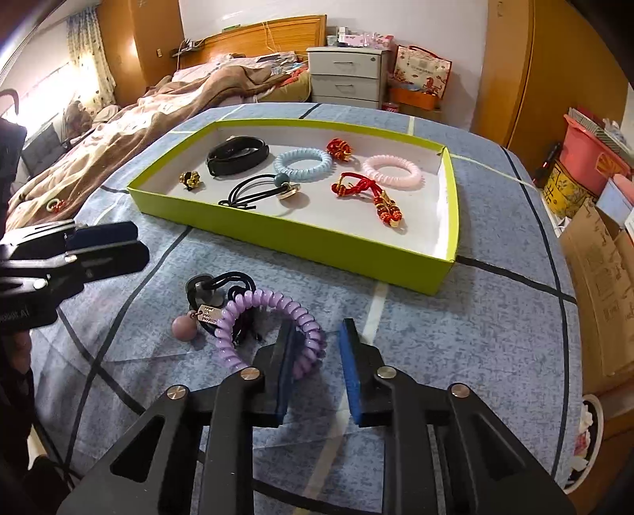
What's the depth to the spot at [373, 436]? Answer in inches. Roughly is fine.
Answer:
4 inches
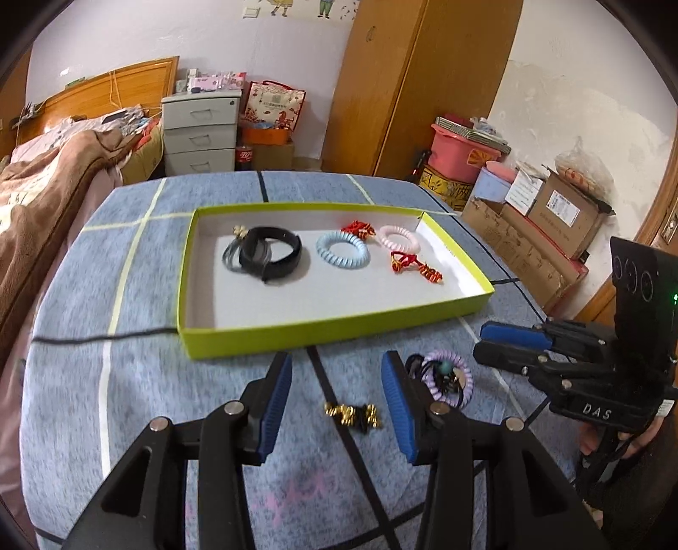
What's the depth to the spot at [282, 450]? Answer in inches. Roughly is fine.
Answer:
5 inches
